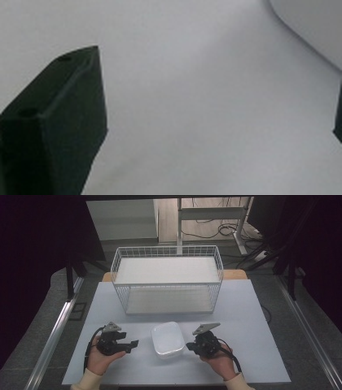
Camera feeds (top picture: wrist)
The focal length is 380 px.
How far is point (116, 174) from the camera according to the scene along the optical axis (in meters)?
0.153

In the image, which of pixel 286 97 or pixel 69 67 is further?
pixel 286 97

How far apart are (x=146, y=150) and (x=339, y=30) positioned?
0.098m

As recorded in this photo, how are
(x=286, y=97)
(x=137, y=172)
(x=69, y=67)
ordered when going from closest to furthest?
(x=69, y=67)
(x=137, y=172)
(x=286, y=97)

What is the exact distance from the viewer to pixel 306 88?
0.179 meters

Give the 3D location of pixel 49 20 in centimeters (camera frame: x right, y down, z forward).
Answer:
(-5.4, -3.5, 17.4)

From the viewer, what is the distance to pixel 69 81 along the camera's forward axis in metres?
0.087

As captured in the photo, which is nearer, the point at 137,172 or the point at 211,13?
the point at 137,172

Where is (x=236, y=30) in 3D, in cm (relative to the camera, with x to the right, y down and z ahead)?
(3.2, -3.3, 18.6)

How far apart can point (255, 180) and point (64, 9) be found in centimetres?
11.4

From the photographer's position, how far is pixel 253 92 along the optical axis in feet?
0.573

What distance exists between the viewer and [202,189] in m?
0.155

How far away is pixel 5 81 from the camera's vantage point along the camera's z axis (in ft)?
0.528

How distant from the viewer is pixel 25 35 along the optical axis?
0.557 feet

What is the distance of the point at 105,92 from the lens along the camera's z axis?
16.5cm

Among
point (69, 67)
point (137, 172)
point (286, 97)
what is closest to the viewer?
point (69, 67)

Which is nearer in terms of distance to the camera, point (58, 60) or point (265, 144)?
point (58, 60)

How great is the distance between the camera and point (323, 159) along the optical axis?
6.57 inches

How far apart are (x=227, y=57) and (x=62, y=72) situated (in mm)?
104

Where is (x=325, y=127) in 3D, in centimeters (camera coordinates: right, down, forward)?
(7.2, 1.4, 17.3)

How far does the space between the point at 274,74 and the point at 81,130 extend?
0.376ft

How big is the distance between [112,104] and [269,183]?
7.4cm

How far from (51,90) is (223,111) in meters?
0.099
